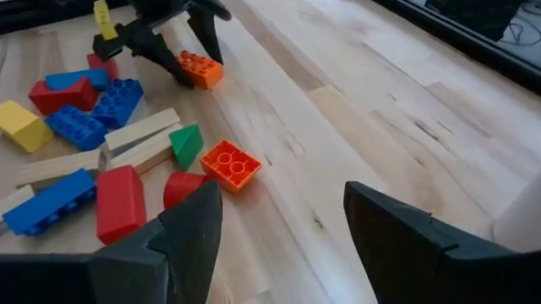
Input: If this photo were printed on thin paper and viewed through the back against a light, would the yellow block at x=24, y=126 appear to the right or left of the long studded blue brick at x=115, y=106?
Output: right
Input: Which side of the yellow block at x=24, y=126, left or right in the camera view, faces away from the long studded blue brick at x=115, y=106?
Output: left
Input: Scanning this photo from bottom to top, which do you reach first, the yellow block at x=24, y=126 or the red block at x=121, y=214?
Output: the red block
